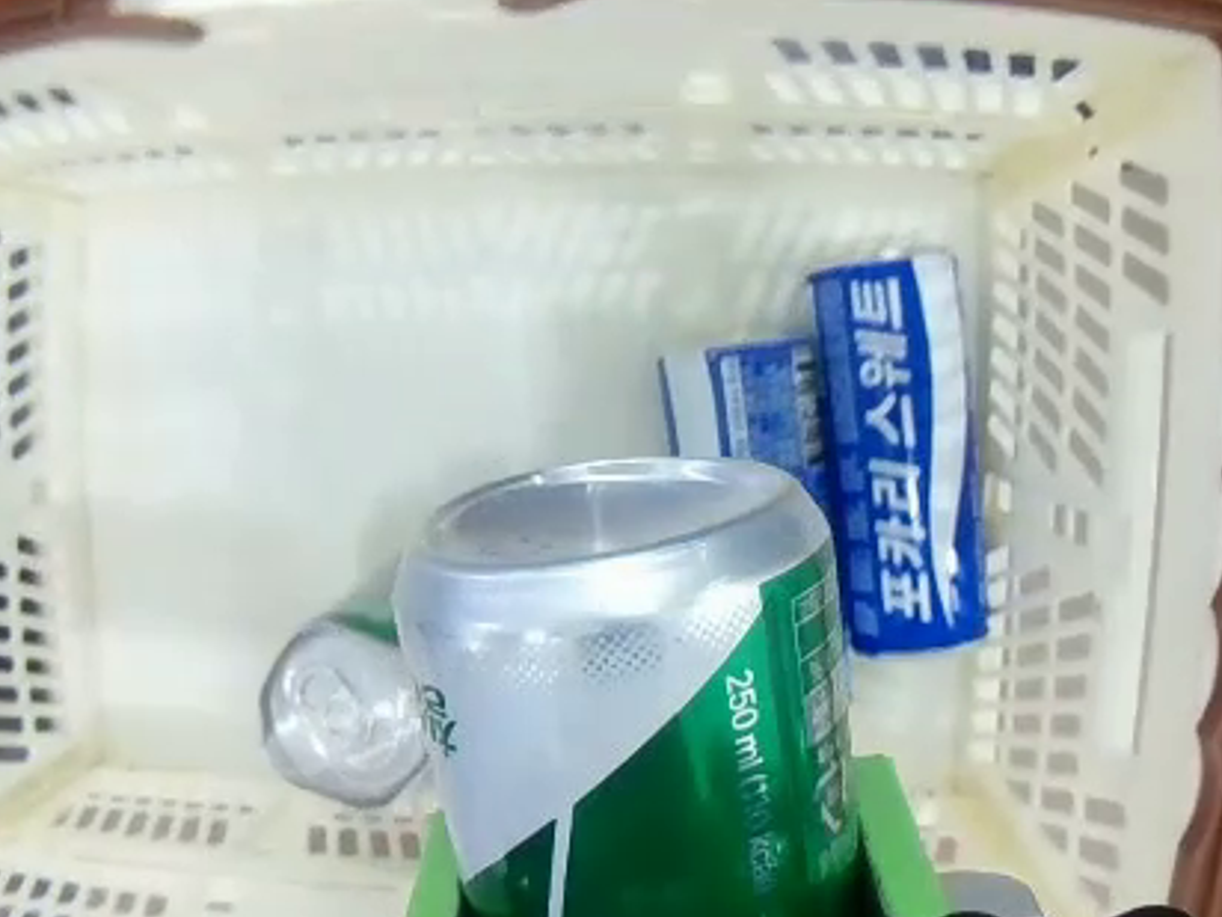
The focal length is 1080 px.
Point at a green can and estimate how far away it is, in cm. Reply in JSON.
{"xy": [618, 624], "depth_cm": 10.5}
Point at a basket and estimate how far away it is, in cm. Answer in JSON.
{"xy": [117, 304], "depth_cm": 39.4}
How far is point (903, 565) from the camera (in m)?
0.340
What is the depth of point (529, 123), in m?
0.309
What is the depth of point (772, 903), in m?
0.112
